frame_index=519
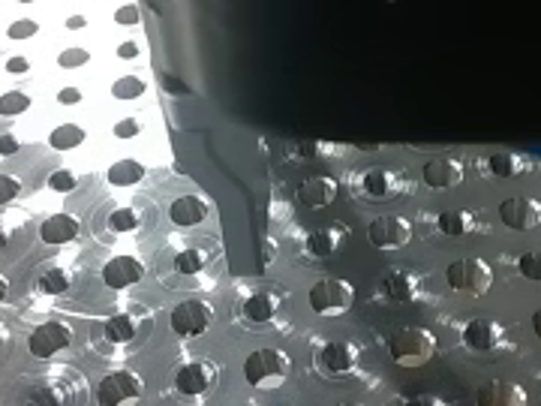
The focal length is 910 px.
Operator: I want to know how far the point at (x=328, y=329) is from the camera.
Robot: 7.1 inches, roughly.
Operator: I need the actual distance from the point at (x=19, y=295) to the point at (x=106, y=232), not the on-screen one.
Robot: Just about 0.9 inches.
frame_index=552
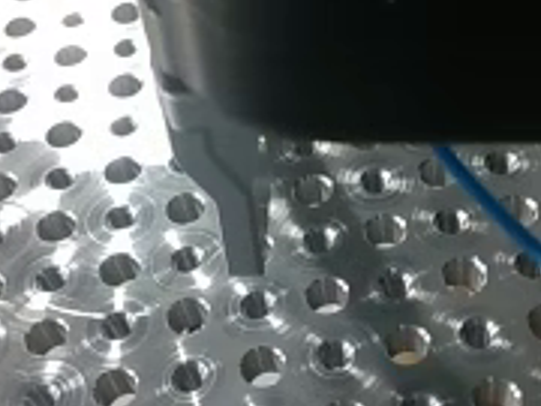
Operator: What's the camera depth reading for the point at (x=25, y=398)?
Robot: Roughly 7.1 inches from the viewpoint.
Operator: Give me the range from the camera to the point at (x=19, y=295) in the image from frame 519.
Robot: 7.7 inches, roughly.
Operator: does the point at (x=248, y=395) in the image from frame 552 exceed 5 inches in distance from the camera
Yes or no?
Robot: Yes
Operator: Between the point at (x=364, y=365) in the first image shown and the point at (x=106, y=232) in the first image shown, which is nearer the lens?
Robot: The point at (x=364, y=365) in the first image shown, by the look of it.
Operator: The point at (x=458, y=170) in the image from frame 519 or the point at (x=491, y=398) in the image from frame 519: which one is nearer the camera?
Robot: the point at (x=491, y=398) in the image from frame 519
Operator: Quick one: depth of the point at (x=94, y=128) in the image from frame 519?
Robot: Looks like 8.9 inches.
